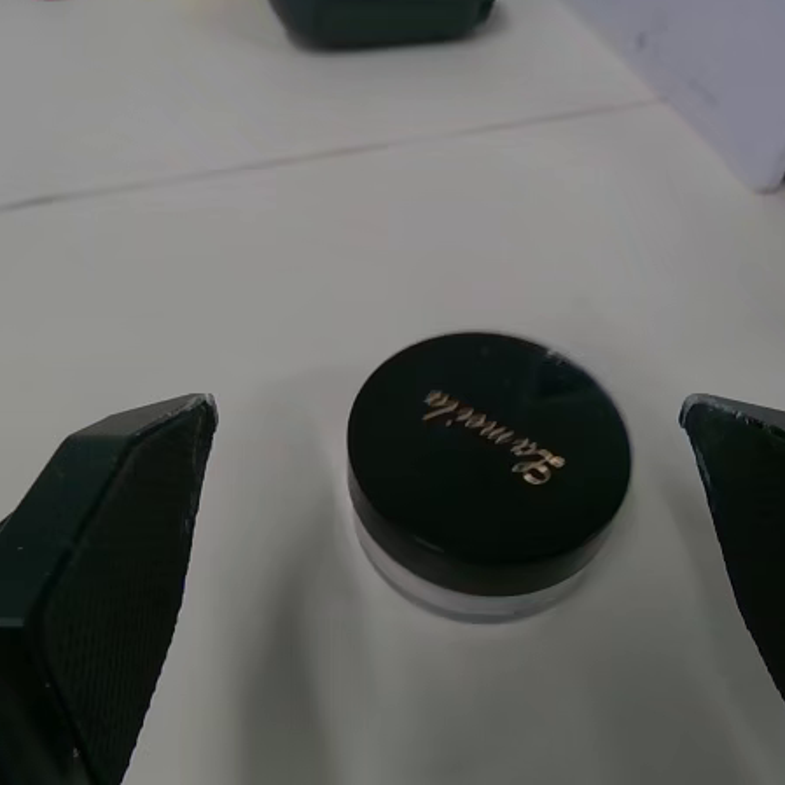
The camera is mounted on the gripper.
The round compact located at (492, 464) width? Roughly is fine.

Roughly 5cm.

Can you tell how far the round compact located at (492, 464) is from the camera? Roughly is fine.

Roughly 12cm.

